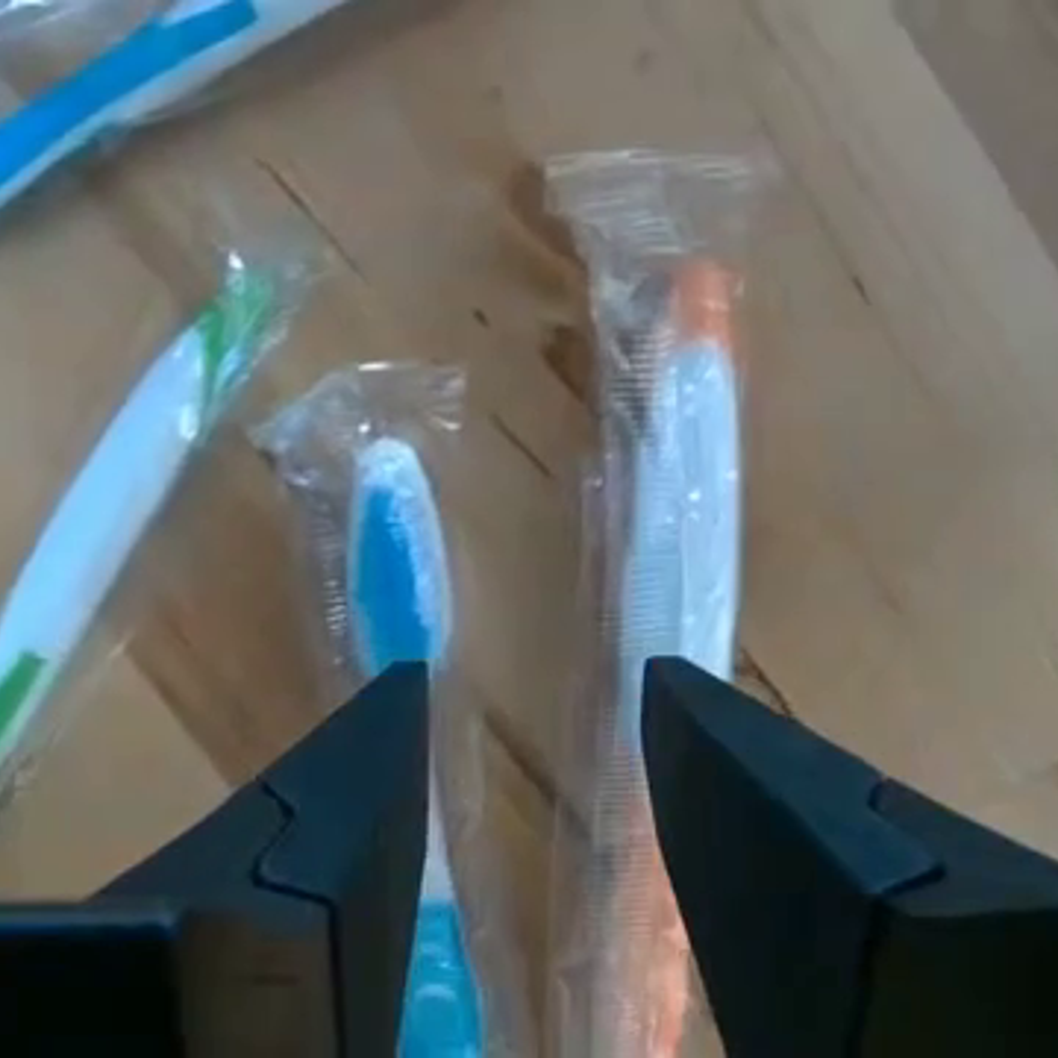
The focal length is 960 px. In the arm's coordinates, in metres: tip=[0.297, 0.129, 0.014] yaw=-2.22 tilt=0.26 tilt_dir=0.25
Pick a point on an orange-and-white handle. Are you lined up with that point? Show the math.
Orange-and-white handle: at (668, 442)
Where the gripper would land: (572, 630)
Offset right in the image ≈ 0.012 m
Offset up in the image ≈ 0.027 m
Image right, in the arm's axes = (cos(yaw), sin(yaw)) = (cos(-2.22), sin(-2.22)) = (-0.605, -0.797)
Image up, in the arm's axes = (-sin(yaw), cos(yaw)) = (0.797, -0.605)
Move = offset right * image right + offset up * image up = 0.012 * (-0.605, -0.797) + 0.027 * (0.797, -0.605) = (0.014, -0.026) m
Target = tip + move = (0.297, 0.129) + (0.014, -0.026) = (0.311, 0.103) m
Distance to move = sqrt(0.014^2 + (-0.026)^2) = 0.030 m
Lined up (within 0.02 m)? 0.030 >= 0.02, so no
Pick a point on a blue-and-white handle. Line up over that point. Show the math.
Blue-and-white handle: at (392, 574)
Where the gripper would land: (572, 630)
Offset right in the image ≈ -0.023 m
Offset up in the image ≈ 0.009 m
Image right, in the arm's axes = (cos(yaw), sin(yaw)) = (cos(-2.22), sin(-2.22)) = (-0.605, -0.797)
Image up, in the arm's axes = (-sin(yaw), cos(yaw)) = (0.797, -0.605)
Move = offset right * image right + offset up * image up = -0.023 * (-0.605, -0.797) + 0.009 * (0.797, -0.605) = (0.021, 0.013) m
Target = tip + move = (0.297, 0.129) + (0.021, 0.013) = (0.318, 0.142) m
Distance to move = sqrt(0.021^2 + 0.013^2) = 0.025 m
Lined up before the move (within 0.02 m)? 0.025 >= 0.02, so no
